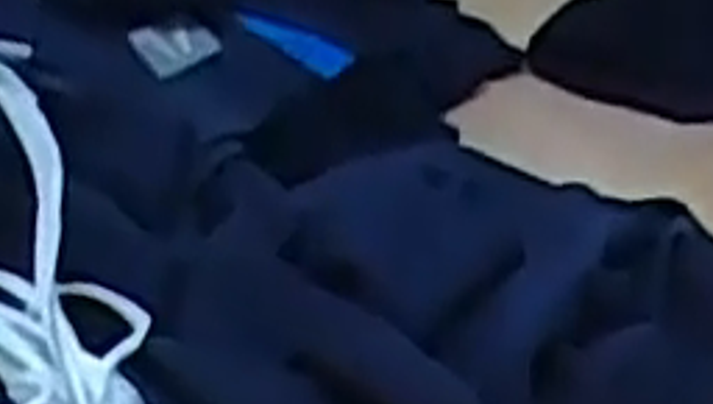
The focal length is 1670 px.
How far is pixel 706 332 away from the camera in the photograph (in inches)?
26.99

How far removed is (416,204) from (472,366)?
0.07 m

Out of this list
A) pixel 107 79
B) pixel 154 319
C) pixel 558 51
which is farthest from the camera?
pixel 558 51

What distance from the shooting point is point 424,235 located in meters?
0.65

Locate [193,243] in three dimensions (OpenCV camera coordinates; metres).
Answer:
(-0.072, 0.018, 0.737)

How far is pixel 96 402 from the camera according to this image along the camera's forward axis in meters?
0.63

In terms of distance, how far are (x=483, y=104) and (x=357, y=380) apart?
1.288 feet

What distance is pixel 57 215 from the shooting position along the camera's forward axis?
2.138 ft

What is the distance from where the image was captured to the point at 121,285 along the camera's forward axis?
670mm

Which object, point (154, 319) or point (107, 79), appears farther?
point (107, 79)

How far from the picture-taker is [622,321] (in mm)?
652

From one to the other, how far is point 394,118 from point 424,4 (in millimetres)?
122

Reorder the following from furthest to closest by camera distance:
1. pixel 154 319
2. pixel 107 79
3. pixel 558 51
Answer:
1. pixel 558 51
2. pixel 107 79
3. pixel 154 319

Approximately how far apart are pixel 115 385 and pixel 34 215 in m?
0.07

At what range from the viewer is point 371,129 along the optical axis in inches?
34.87

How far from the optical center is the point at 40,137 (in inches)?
26.16

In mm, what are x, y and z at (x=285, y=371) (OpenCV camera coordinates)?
(-26, 62, 613)

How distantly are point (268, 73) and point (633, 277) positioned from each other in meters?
0.26

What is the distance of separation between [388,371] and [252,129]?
9.41 inches

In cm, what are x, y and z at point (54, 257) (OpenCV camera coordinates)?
(-11.4, 2.1, 63.6)

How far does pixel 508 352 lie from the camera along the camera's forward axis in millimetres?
631

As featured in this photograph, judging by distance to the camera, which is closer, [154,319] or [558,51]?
[154,319]
